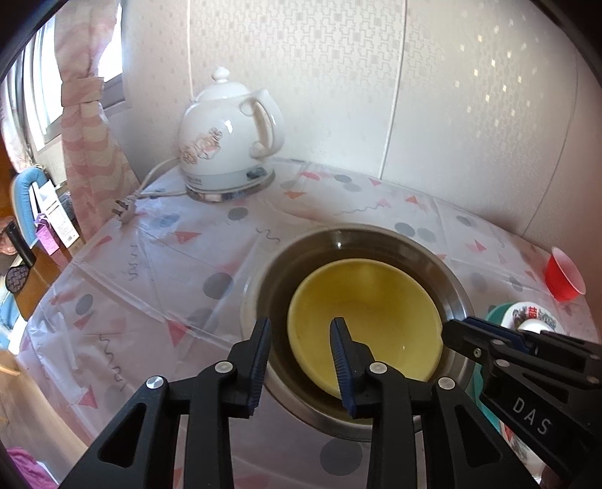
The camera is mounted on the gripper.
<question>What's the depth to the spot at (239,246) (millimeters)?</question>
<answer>251 mm</answer>
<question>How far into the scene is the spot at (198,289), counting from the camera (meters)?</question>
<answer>0.209 m</answer>
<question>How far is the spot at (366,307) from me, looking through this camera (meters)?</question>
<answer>0.191 m</answer>
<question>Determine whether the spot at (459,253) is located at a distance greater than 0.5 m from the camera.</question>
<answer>No</answer>
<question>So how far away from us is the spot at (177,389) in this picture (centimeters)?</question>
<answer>6.6 cm</answer>
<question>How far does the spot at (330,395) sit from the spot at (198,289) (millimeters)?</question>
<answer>156 mm</answer>
